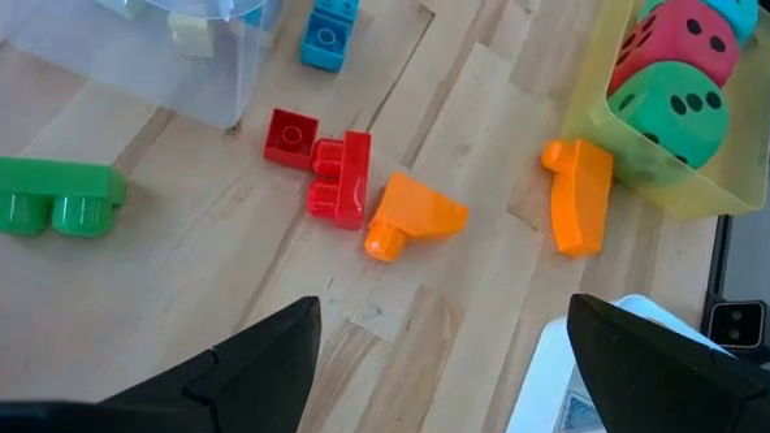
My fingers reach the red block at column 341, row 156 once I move 0.059 meters left, 0.008 meters up and 0.202 meters forward.
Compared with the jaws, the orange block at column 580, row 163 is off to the right.
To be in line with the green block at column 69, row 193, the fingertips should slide 0.200 meters left.
